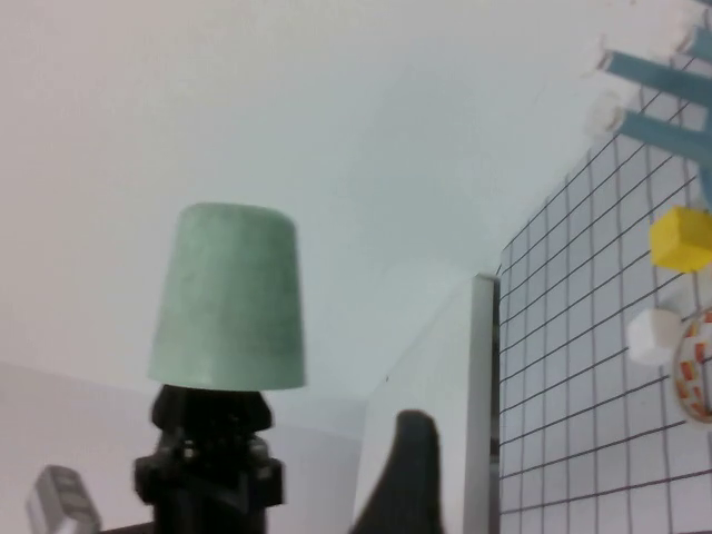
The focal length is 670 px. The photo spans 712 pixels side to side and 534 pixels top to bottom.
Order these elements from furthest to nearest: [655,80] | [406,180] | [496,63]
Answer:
[406,180] → [496,63] → [655,80]

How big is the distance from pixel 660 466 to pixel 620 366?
104 millimetres

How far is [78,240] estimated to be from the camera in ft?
3.43

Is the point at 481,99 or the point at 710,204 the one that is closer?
the point at 710,204

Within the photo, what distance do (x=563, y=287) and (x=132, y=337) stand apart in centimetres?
86.7

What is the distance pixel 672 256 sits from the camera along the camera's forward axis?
19.72 inches

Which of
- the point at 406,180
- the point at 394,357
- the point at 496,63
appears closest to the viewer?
the point at 496,63

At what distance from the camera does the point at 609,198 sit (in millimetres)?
681

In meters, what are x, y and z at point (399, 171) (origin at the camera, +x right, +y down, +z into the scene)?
(0.067, -0.131, 0.846)

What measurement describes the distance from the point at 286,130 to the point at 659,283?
17.56 inches

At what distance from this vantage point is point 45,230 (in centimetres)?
102.7

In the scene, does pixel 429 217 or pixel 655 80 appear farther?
pixel 429 217

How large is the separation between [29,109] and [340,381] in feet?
2.65

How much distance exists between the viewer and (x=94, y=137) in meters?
0.84

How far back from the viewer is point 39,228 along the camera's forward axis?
3.352 ft

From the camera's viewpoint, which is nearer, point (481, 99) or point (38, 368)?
point (481, 99)

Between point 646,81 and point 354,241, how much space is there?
1.854 feet

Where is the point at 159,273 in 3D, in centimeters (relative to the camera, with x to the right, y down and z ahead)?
(-30.6, -0.4, 110.3)

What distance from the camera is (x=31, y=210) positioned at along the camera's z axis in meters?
0.98

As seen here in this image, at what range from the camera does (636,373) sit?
1.880 ft

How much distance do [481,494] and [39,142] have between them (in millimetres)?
716

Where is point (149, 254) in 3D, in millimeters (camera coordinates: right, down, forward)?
(-310, -34, 1059)

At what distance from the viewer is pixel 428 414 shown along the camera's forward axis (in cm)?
104.2
